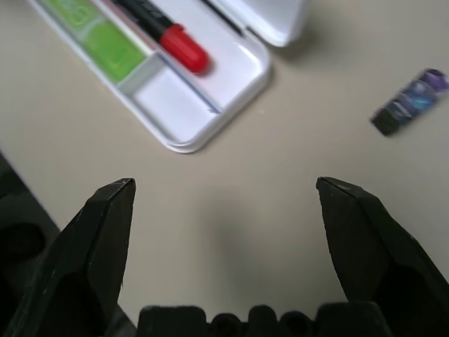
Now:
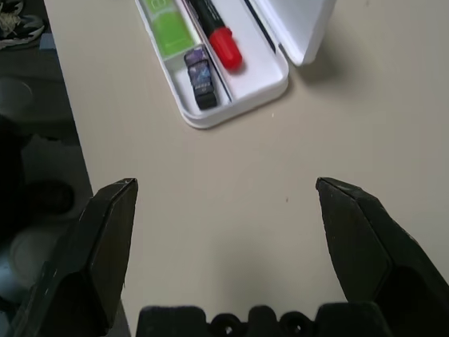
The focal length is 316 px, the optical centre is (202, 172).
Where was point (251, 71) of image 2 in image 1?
[222, 67]
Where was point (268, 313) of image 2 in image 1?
on the gripper
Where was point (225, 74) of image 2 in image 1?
[194, 79]
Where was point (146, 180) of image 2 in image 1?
[153, 233]
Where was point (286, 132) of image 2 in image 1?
[287, 125]
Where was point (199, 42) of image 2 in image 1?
[150, 51]
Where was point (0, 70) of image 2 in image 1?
out of view
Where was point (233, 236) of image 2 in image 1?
[276, 261]
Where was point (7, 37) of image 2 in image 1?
out of view
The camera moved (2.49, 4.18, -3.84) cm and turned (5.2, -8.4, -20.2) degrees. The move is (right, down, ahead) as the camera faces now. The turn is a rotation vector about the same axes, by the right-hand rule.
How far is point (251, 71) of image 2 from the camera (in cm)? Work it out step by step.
Same point in image 1: (222, 67)
Lens distortion: small
Without the rotation = (222, 67) rotated by (-5.2, 8.4, 20.2) degrees = (298, 116)
Parallax in x = 298 - 251 = 47 px
Pixels from centre = 298 - 202 = 96 px
Depth = (focal length × move right - pixels from centre × move ahead) / parallax = (316 × 2.49 - 96 × (-3.84)) / 47 = (786.84 - (-368.64)) / 47 = 1155.48 / 47 = 24.6 cm
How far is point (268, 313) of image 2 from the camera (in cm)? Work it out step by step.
Same point in image 1: it moves with the camera, so can't triangulate
Depth by eye ≈ 6.2 cm
